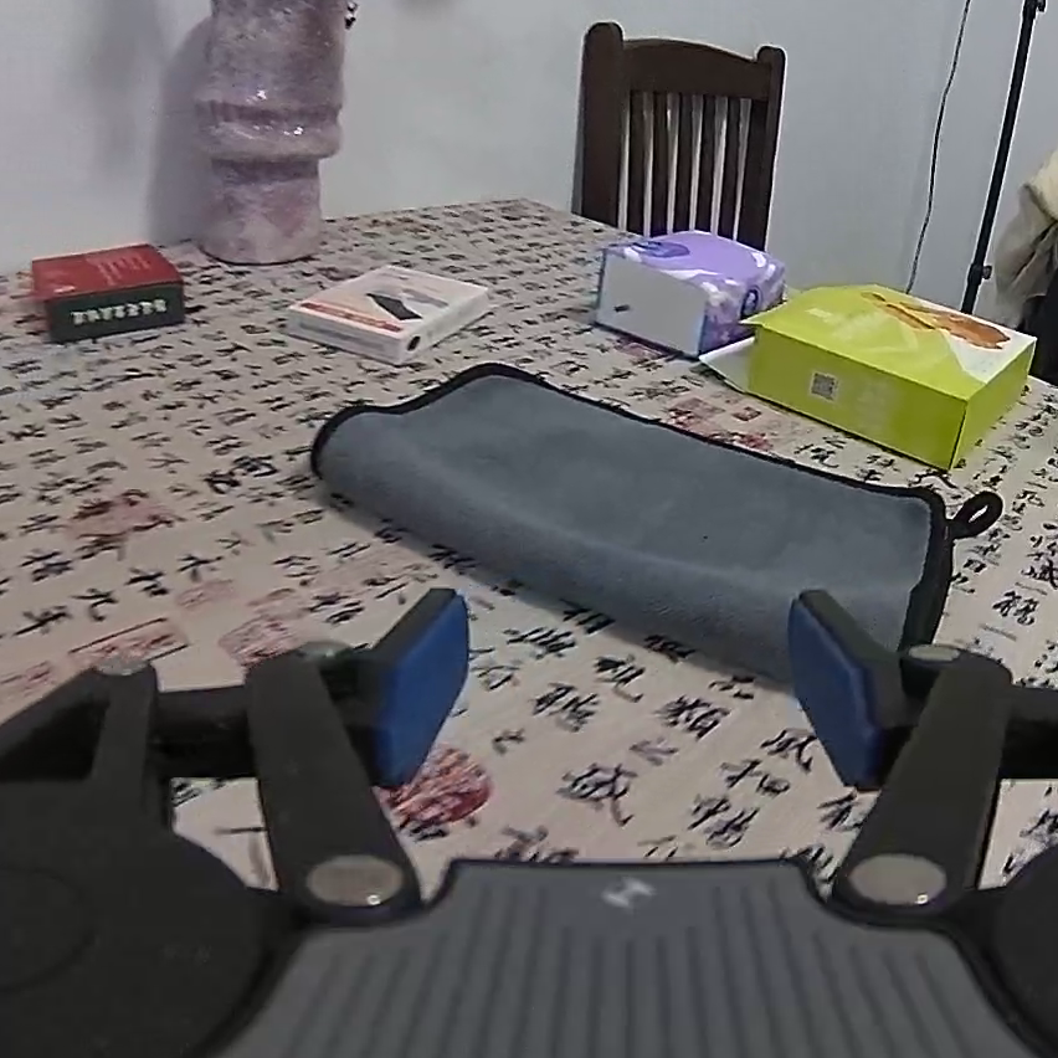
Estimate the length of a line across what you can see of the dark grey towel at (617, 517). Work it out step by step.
Physical span ~ 29.8 cm
Edges: (317, 438), (941, 603)
Apparent span = sqrt((941 - 317)**2 + (603 - 438)**2) = 645 px
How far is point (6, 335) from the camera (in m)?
0.545
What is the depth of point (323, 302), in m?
0.622
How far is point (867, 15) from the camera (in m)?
1.591
